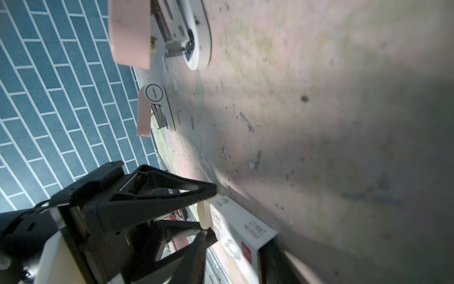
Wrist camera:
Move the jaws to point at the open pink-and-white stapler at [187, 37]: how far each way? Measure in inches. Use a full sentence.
To line the gripper up with the open pink-and-white stapler at [187, 37], it should move 0.9 inches left and 3.9 inches up.
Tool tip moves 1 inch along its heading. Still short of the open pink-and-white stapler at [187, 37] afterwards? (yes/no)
yes
